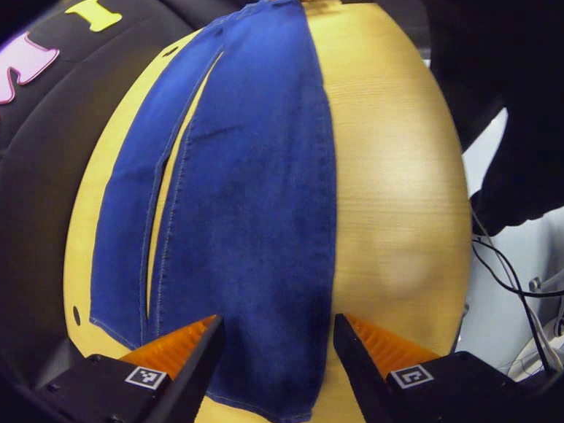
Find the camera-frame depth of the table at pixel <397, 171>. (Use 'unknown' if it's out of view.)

about 16.2 centimetres

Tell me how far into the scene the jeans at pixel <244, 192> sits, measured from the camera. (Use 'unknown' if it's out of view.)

about 19.5 centimetres

